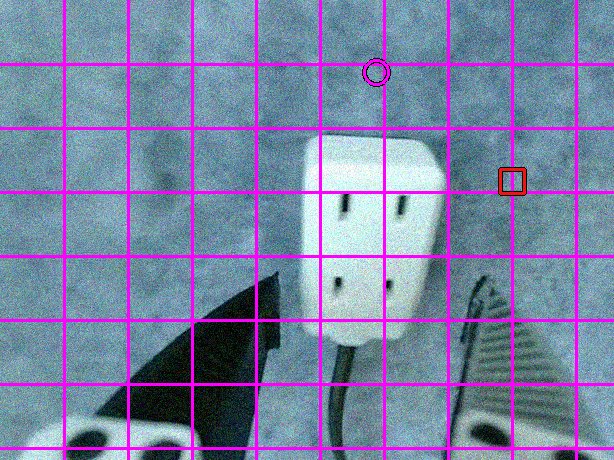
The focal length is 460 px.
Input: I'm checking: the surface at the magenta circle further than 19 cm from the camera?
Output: No.
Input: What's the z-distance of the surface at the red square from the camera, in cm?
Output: 12.0 cm.
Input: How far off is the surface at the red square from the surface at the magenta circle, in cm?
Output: 4.8 cm.
